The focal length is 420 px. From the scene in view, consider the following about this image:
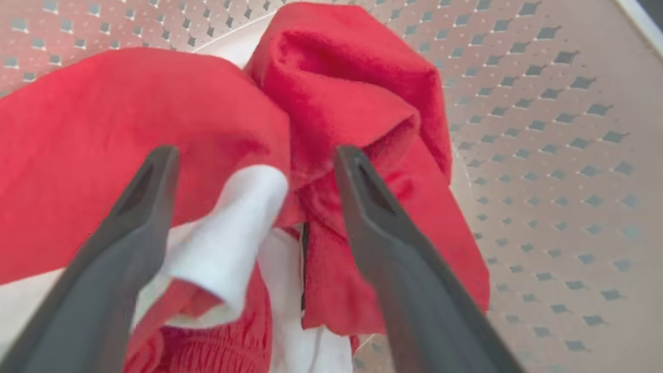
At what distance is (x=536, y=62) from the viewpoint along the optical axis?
0.183 metres

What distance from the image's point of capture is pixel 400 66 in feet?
0.504

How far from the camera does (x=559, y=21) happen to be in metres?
0.165

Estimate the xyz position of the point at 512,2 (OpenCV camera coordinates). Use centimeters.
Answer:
(7.5, -7.6, 17.2)

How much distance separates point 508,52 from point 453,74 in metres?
0.033

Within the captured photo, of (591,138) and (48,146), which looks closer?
(48,146)

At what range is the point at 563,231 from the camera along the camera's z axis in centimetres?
19.5

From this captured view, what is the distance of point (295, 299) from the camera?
0.612 ft

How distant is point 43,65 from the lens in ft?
0.486

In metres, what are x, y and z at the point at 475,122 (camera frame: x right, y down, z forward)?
(0.074, -0.034, 0.226)

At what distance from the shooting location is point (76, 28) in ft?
0.474

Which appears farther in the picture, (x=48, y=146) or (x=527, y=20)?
(x=527, y=20)

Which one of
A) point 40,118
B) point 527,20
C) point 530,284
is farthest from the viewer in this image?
point 530,284

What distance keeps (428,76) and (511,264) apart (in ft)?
0.331

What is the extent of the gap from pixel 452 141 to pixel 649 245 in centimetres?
10.1

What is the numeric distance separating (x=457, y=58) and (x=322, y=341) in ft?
0.489

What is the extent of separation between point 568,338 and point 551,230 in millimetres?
49

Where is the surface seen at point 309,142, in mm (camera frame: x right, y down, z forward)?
(-7, -14, 129)

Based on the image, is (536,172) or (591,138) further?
(536,172)

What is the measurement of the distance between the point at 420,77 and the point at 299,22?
2.09 inches

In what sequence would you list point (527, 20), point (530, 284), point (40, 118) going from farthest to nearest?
point (530, 284) > point (527, 20) > point (40, 118)

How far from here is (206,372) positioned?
157mm

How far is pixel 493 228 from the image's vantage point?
0.225 m
